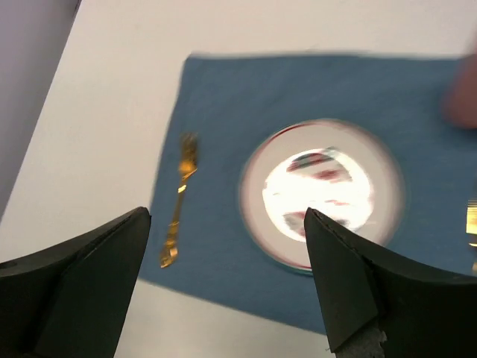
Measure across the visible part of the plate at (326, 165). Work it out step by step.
Physical span ≈ 20.4 cm
Edge pixels: (244, 218), (395, 165)
Apparent span = √((395 - 244)² + (218 - 165)²) = 160 px
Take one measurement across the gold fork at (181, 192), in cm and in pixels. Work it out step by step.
Physical span ≈ 20.4 cm
Edge pixels: (167, 266), (193, 133)
Apparent span = √((193 - 167)² + (266 - 133)²) = 136 px
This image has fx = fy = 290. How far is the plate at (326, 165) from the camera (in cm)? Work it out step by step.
Depth = focal length · physical span / apparent span = 290 · 20.4 / 160 = 37.0 cm
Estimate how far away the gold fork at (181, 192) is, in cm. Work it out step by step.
Depth = focal length · physical span / apparent span = 290 · 20.4 / 136 = 43.5 cm
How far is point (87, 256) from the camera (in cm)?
9.0
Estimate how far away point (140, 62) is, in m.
0.53
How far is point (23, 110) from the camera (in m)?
0.60
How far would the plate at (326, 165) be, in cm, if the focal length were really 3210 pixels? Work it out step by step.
Depth = focal length · physical span / apparent span = 3210 · 20.4 / 160 = 409.3 cm
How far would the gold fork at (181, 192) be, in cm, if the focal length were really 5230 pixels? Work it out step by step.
Depth = focal length · physical span / apparent span = 5230 · 20.4 / 136 = 784.5 cm
